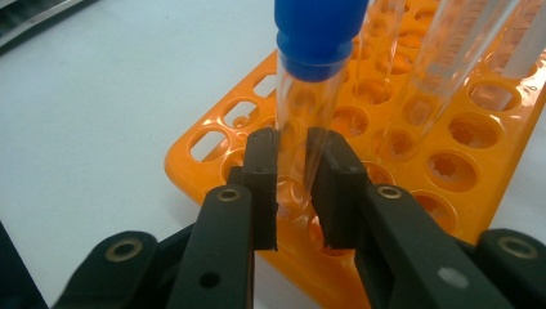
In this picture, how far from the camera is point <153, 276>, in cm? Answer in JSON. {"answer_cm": 5.7}
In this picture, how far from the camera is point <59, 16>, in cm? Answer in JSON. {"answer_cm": 32.8}
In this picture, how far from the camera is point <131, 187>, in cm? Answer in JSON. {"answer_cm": 18.2}
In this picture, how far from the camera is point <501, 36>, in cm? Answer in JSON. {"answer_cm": 12.4}
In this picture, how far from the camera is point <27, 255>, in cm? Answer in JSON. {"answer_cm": 16.5}
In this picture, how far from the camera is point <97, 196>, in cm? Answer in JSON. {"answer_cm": 18.2}
